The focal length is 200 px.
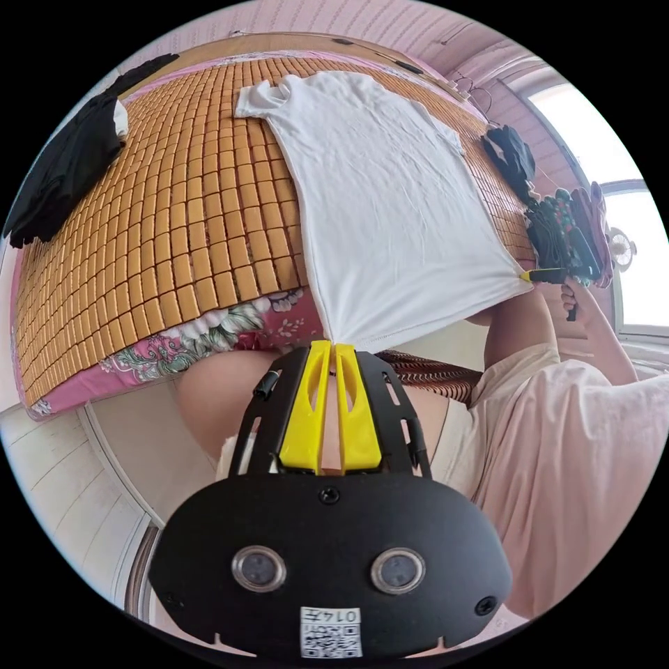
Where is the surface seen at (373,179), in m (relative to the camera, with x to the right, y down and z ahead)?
(0.059, -0.270, 0.259)

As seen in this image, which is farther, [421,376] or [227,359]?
[421,376]

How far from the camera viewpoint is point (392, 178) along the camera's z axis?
269mm

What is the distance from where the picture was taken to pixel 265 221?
218mm

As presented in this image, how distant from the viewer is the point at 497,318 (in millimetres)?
442

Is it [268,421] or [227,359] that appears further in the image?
[227,359]

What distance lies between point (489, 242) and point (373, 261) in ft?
1.15

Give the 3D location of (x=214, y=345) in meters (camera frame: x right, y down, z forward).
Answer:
(-0.160, 0.007, 0.222)

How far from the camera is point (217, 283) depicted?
0.20 meters

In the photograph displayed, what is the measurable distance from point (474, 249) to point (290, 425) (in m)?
0.46

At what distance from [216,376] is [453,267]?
414 mm

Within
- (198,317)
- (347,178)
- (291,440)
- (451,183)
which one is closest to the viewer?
(291,440)

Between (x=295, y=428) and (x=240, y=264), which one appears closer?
(x=295, y=428)

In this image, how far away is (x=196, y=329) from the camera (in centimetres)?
20.3

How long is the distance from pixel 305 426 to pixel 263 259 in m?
0.21

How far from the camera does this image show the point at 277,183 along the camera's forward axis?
21.8 cm

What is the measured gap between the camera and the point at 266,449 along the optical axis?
0.200 ft

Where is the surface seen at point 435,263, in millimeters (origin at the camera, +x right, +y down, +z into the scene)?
(165, -131, 295)

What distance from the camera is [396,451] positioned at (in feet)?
0.20

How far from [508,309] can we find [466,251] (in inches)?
9.66

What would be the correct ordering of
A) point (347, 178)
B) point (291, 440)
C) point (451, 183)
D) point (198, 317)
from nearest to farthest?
point (291, 440) → point (198, 317) → point (347, 178) → point (451, 183)

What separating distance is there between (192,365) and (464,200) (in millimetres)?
610

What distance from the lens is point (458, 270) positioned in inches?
12.40
